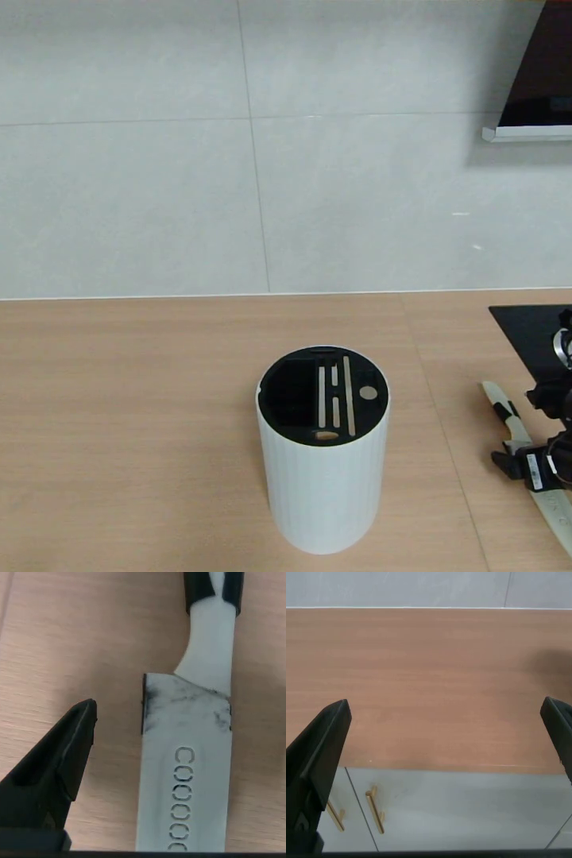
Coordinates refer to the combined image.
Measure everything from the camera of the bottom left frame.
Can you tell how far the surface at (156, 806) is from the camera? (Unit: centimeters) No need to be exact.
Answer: 12cm.
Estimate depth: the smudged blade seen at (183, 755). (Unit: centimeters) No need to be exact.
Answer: 12cm.
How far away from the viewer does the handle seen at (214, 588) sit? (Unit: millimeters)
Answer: 133mm.
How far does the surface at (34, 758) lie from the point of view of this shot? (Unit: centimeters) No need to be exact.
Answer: 9cm.
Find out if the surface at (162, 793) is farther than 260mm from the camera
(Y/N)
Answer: N.
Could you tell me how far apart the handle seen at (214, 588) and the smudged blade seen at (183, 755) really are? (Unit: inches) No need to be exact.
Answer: 3in.
